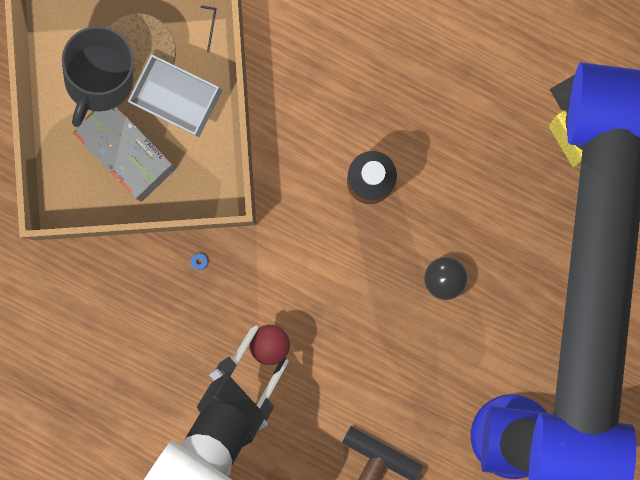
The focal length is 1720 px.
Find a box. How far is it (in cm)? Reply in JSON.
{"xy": [125, 151], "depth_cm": 225.1}
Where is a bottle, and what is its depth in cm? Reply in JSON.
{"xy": [371, 177], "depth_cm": 217.4}
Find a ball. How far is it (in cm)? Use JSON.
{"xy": [270, 345], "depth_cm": 219.2}
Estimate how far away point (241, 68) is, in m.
2.21
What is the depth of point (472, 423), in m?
2.31
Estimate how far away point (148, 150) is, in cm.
225.1
